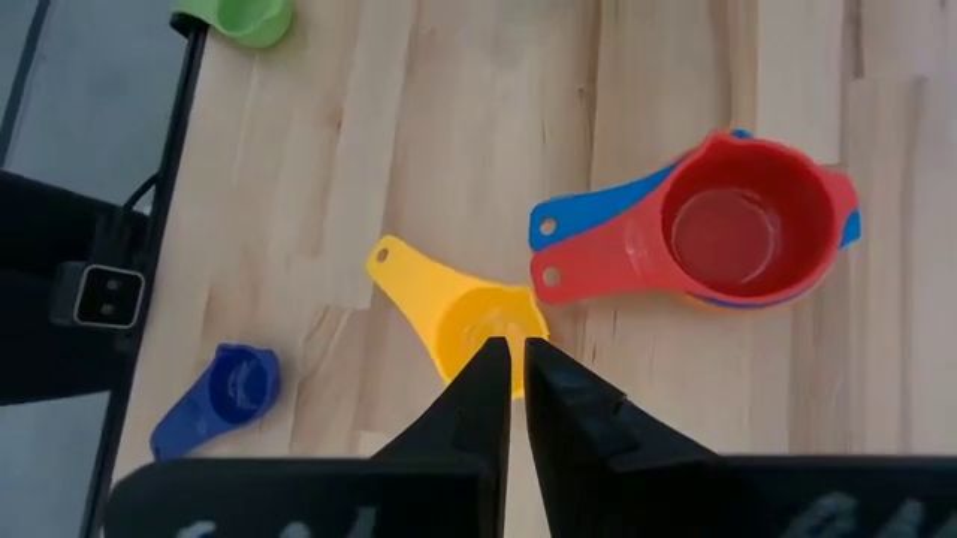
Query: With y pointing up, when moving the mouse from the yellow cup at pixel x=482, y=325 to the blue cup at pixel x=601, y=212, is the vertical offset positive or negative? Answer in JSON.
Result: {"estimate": "positive"}
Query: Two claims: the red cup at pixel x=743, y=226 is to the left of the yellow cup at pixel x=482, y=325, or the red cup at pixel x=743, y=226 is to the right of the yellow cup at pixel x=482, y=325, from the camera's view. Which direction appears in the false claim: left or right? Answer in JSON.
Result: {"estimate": "left"}
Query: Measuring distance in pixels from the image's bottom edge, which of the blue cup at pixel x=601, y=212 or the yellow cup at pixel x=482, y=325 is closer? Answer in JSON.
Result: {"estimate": "the yellow cup"}
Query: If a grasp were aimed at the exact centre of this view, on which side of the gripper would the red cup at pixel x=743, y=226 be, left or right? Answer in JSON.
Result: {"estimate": "right"}
